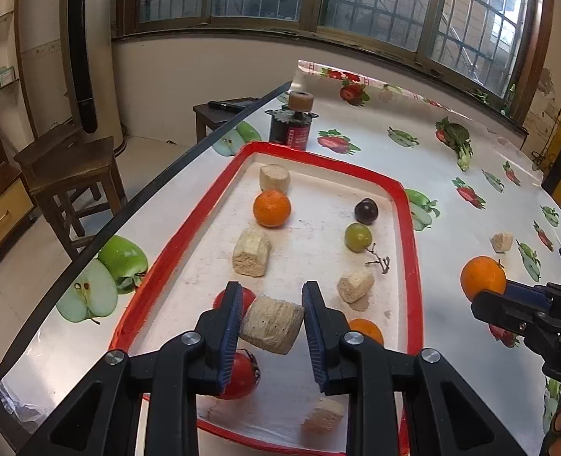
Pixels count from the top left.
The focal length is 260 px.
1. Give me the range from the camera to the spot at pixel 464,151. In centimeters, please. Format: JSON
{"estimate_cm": 47.0}
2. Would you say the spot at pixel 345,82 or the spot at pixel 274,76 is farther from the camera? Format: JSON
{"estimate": "spot at pixel 274,76"}
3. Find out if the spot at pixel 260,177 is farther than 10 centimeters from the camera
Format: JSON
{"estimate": true}
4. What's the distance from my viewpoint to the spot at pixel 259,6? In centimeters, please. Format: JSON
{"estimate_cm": 113.6}
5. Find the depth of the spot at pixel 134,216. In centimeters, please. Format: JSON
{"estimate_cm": 21.3}
